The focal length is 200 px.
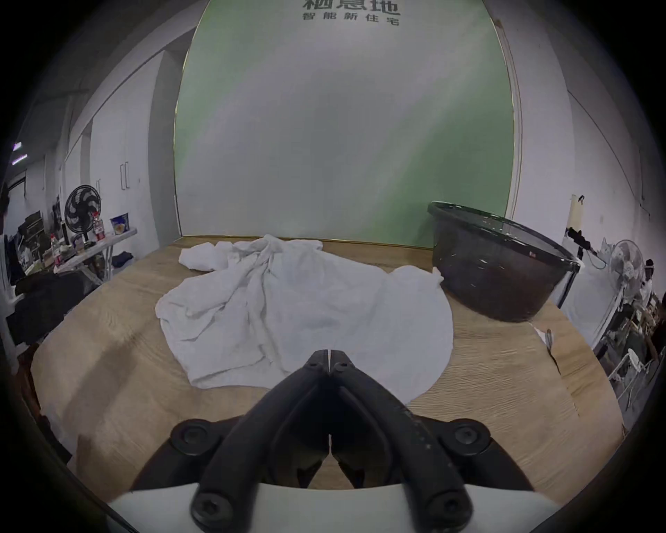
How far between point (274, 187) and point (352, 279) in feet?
1.19

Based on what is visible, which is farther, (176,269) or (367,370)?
(176,269)

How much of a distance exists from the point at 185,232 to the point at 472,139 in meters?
0.99

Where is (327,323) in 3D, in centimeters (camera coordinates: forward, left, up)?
(24.9, 0.8, -7.3)

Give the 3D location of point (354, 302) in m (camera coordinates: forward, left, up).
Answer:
(0.285, -0.031, -0.052)

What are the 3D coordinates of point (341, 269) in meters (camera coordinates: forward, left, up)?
(0.354, -0.015, -0.005)

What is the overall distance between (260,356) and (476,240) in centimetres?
34.0

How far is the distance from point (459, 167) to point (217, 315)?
0.68 metres

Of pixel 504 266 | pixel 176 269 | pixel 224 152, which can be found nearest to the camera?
pixel 504 266

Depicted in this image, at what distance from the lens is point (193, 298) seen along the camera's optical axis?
257 millimetres

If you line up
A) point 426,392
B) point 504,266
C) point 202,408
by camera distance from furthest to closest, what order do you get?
point 504,266 → point 426,392 → point 202,408

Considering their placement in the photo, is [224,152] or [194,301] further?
[224,152]

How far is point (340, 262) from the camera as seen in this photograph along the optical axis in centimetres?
37.5

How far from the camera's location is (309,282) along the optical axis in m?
0.32

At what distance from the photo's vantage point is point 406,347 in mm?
218

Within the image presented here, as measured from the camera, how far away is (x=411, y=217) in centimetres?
53.1

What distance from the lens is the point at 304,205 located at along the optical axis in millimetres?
534

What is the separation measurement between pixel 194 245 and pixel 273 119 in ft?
1.43

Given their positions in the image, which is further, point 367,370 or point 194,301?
point 194,301

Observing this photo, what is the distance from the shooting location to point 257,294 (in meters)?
0.28

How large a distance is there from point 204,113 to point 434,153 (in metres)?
0.70

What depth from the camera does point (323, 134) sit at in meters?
0.45

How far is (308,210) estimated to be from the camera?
21.25 inches
